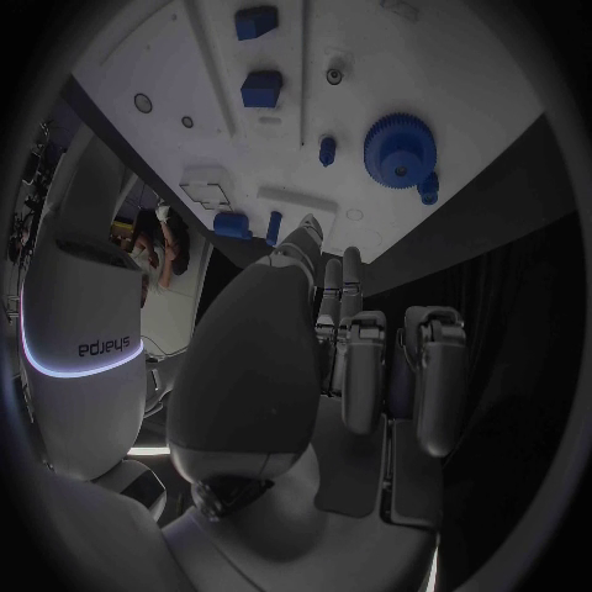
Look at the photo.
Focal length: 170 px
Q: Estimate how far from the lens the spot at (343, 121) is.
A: It's roughly 0.102 m from the lens.
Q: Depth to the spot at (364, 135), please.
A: 0.107 m from the camera.
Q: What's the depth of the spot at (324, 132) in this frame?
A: Roughly 0.115 m from the viewpoint.
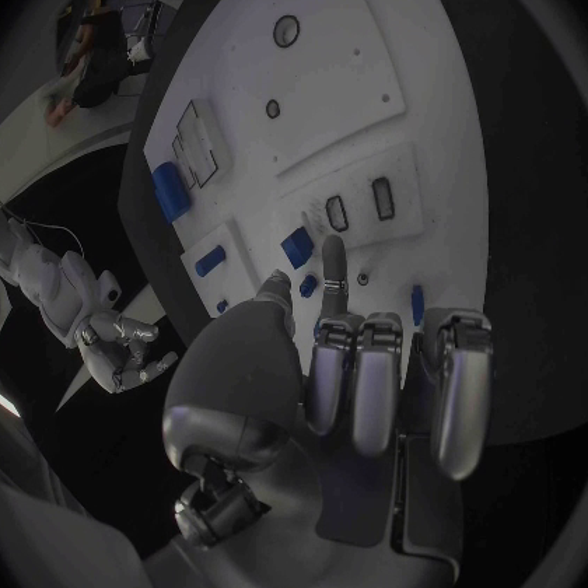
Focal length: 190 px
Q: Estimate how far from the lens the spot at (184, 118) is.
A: It's roughly 0.144 m from the lens.
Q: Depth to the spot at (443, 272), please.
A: 0.122 m from the camera.
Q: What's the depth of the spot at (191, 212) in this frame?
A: Roughly 0.233 m from the viewpoint.
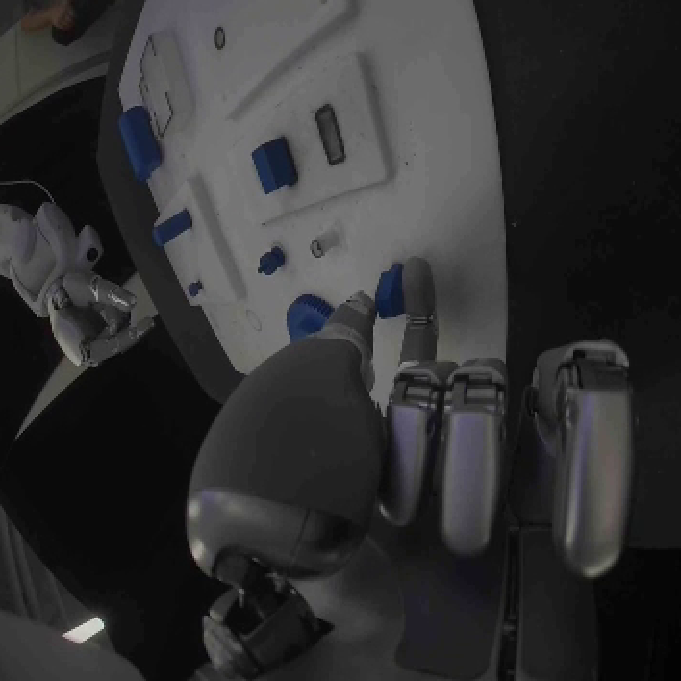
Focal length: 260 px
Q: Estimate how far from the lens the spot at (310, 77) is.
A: It's roughly 0.103 m from the lens.
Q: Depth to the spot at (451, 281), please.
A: 0.129 m from the camera.
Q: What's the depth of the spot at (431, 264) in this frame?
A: Roughly 0.130 m from the viewpoint.
